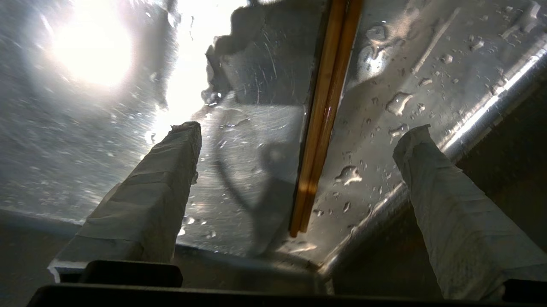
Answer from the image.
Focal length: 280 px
Guess how far the chopsticks at column 322, row 115 is from the lens. Use mm. 172
For this image, is the spot at column 439, row 43 less than 63 mm away from the camera? (yes/no) No.
how far is it the chopsticks at column 322, row 115 to the spot at column 217, row 222
Use mm. 133
